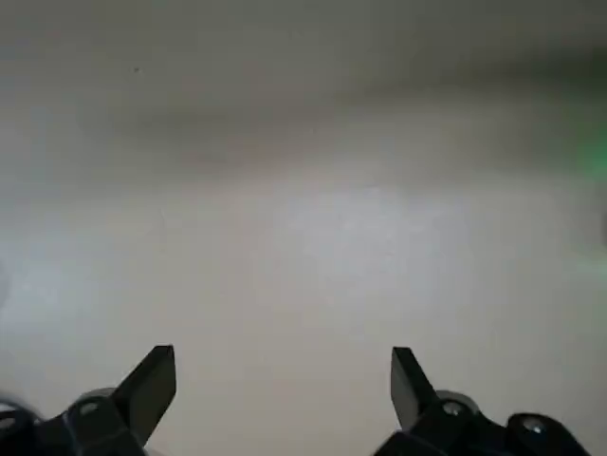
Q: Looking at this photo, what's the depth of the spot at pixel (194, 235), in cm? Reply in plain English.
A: Measured from the camera, the spot at pixel (194, 235) is 48.7 cm away.
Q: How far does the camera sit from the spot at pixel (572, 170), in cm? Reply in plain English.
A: From where the picture was taken, the spot at pixel (572, 170) is about 52.5 cm away.
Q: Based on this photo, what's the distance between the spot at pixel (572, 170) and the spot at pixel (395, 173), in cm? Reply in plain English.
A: The actual distance between the spot at pixel (572, 170) and the spot at pixel (395, 173) is close to 26.3 cm.
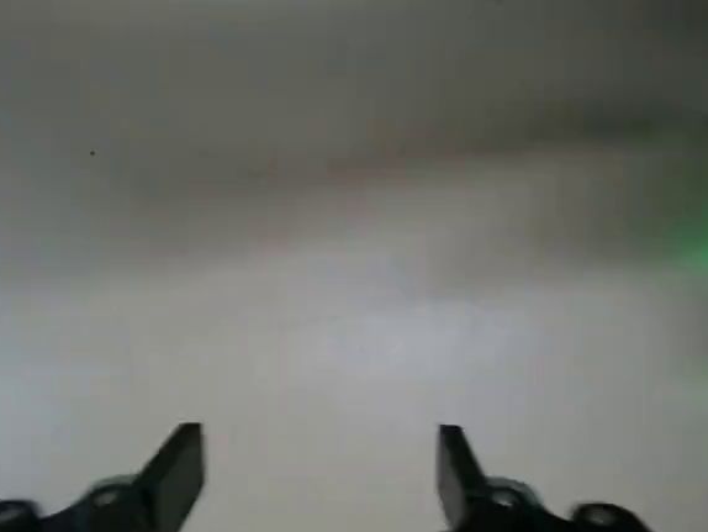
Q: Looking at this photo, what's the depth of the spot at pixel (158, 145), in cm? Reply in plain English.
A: Measured from the camera, the spot at pixel (158, 145) is 42.7 cm away.
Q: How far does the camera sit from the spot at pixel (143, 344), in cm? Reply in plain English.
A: From where the picture was taken, the spot at pixel (143, 344) is about 43.9 cm away.
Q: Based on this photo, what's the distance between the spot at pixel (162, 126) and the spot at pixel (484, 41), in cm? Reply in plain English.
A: The actual distance between the spot at pixel (162, 126) and the spot at pixel (484, 41) is close to 31.4 cm.
